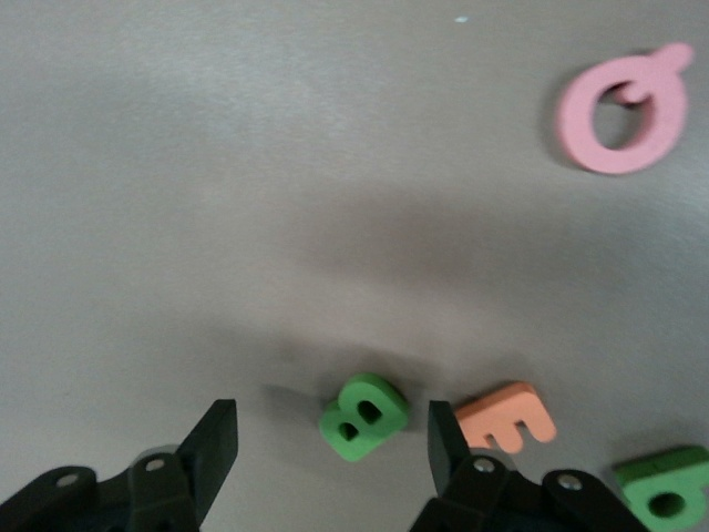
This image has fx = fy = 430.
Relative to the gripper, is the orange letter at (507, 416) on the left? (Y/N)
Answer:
N
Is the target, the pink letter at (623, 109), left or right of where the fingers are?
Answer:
The answer is right.
